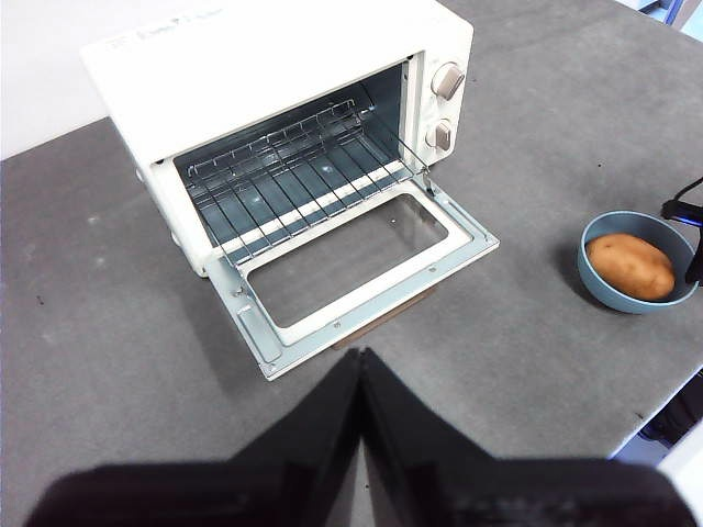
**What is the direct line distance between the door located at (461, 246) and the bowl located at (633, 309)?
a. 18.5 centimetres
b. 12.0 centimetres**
a. 18.5 centimetres

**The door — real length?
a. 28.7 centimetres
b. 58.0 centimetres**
a. 28.7 centimetres

